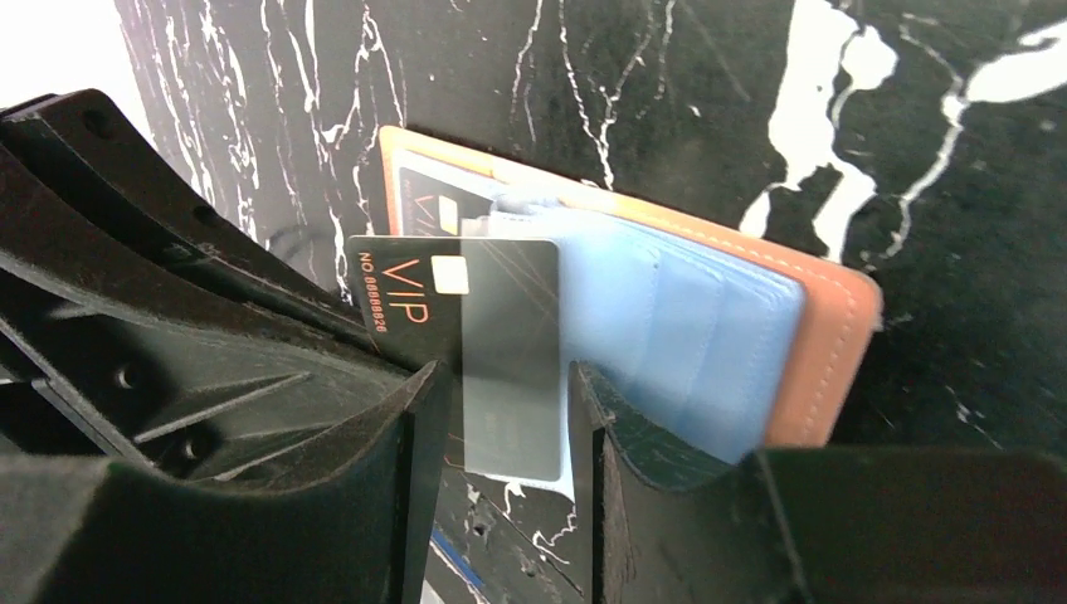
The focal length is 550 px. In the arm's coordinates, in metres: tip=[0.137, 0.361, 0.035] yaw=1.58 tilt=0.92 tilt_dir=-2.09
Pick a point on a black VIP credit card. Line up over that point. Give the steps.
Black VIP credit card: at (457, 295)
Where the gripper would land: (524, 363)
Offset right in the picture ≈ -0.015 m
Offset up in the picture ≈ 0.019 m
Picture right, in the arm's axes = (cos(yaw), sin(yaw)) = (cos(1.58), sin(1.58)) = (-0.009, 1.000)
Picture up, in the arm's axes = (-sin(yaw), cos(yaw)) = (-1.000, -0.009)
Move = offset right · picture right + offset up · picture up = -0.015 · (-0.009, 1.000) + 0.019 · (-1.000, -0.009) = (-0.019, -0.015) m
New position = tip + move = (0.137, 0.361) + (-0.019, -0.015) = (0.118, 0.346) m
Distance to move = √((-0.019)² + (-0.015)²) = 0.024 m
Lined up before the move (within 0.02 m)? 0.024 ≥ 0.02, so no
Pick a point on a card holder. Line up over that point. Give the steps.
Card holder: at (680, 315)
Where the gripper would land: (524, 363)
Offset right in the picture ≈ 0.041 m
Offset up in the picture ≈ 0.028 m
Picture right, in the arm's axes = (cos(yaw), sin(yaw)) = (cos(1.58), sin(1.58)) = (-0.009, 1.000)
Picture up, in the arm's axes = (-sin(yaw), cos(yaw)) = (-1.000, -0.009)
Move = offset right · picture right + offset up · picture up = 0.041 · (-0.009, 1.000) + 0.028 · (-1.000, -0.009) = (-0.028, 0.041) m
New position = tip + move = (0.137, 0.361) + (-0.028, 0.041) = (0.109, 0.402) m
Distance to move = √((-0.028)² + 0.041²) = 0.050 m
Lined up before the move (within 0.02 m)? 0.050 ≥ 0.02, so no
